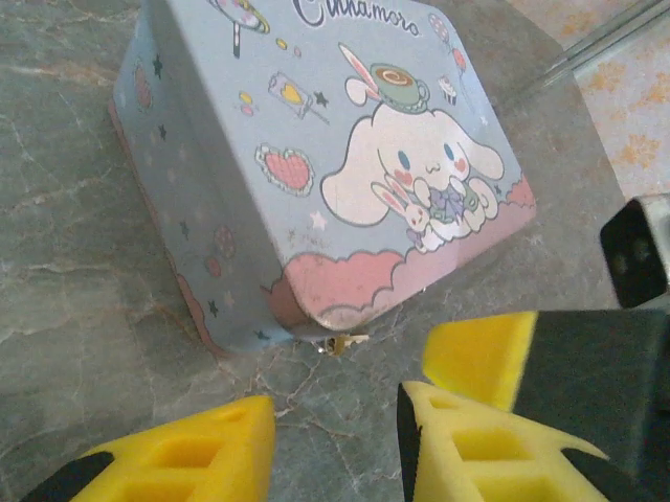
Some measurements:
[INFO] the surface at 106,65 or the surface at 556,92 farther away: The surface at 556,92.
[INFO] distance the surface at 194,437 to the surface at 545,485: 5.4 cm.
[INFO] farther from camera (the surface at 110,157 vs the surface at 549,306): The surface at 549,306.
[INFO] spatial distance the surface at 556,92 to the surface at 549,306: 38.2 cm.
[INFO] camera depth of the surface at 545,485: 5.5 cm.
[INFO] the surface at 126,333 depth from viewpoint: 14.8 cm.
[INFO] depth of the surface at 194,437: 6.8 cm.
